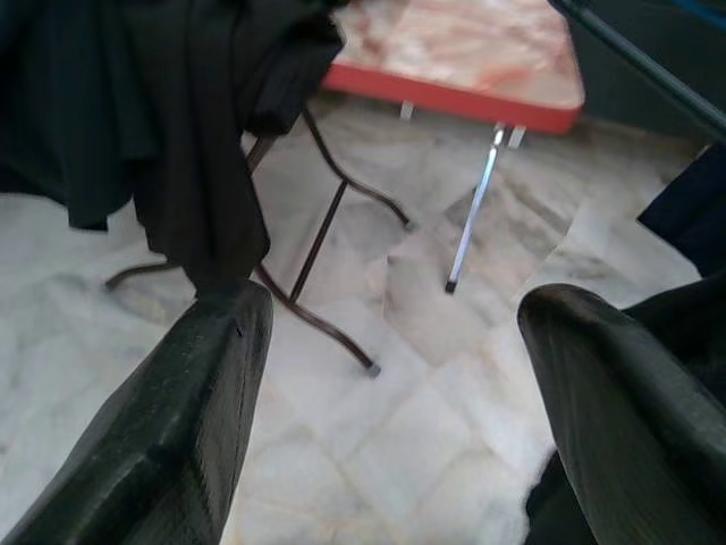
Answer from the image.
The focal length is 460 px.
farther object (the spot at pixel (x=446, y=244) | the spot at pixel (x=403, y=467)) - The spot at pixel (x=446, y=244).
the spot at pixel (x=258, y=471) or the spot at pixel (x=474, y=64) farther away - The spot at pixel (x=258, y=471).
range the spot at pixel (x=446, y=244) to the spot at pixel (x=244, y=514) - 75 cm.
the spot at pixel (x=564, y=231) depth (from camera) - 125 cm.
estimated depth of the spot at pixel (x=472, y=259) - 115 cm.
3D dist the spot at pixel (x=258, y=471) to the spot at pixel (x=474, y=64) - 72 cm.
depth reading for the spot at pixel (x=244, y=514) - 73 cm.
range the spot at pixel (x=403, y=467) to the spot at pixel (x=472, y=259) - 54 cm.
